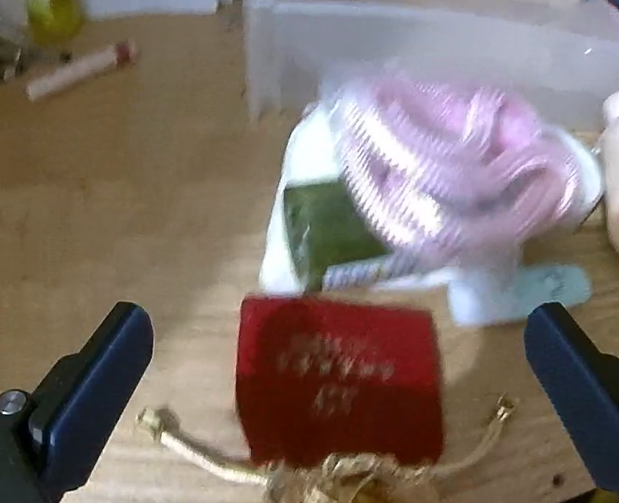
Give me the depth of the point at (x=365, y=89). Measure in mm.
The depth is 142 millimetres.
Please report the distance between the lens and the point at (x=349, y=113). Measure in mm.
138 millimetres from the camera.
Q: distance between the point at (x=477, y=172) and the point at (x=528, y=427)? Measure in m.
Estimated: 0.107 metres.
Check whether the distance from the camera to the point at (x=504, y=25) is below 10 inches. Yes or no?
yes
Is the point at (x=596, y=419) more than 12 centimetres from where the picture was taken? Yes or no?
no
